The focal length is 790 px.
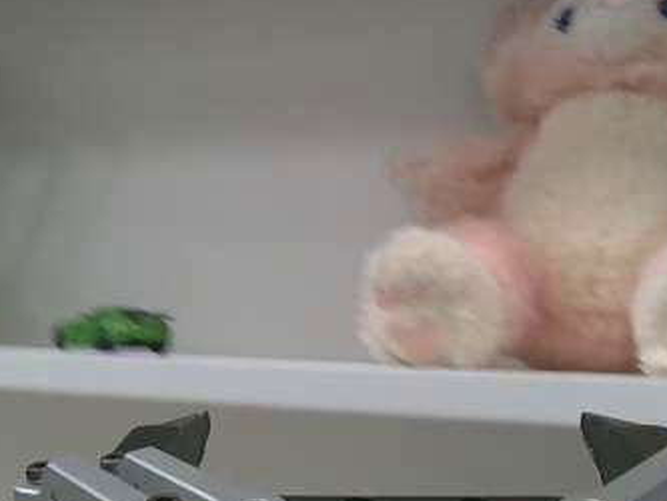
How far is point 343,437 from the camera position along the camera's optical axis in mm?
564

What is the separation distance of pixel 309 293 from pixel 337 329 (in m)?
0.035

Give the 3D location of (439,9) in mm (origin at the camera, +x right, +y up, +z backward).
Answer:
(79, 179, -579)

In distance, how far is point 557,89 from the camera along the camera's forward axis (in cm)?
43.8

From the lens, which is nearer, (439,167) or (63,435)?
(439,167)

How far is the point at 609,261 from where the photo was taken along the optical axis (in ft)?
1.221

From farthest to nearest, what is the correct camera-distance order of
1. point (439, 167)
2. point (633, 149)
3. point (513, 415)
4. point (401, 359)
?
point (439, 167), point (633, 149), point (401, 359), point (513, 415)

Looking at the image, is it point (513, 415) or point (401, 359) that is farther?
point (401, 359)

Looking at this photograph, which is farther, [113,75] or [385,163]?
[113,75]

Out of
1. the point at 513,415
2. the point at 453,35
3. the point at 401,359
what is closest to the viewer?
the point at 513,415

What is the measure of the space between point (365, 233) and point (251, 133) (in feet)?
0.413

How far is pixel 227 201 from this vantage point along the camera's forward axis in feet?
2.030

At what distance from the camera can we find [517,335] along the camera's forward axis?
1.193 feet

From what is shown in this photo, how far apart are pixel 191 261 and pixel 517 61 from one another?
11.72 inches

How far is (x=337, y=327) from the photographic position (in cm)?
57.5

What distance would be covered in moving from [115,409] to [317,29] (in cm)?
34.0

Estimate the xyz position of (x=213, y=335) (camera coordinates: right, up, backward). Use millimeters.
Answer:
(-91, -66, -608)

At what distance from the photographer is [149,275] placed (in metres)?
0.634

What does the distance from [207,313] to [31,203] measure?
198 mm

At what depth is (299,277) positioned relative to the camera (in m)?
0.590

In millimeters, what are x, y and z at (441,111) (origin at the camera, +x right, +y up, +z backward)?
(79, 101, -568)

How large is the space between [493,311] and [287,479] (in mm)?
289

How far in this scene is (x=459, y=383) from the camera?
0.987 ft
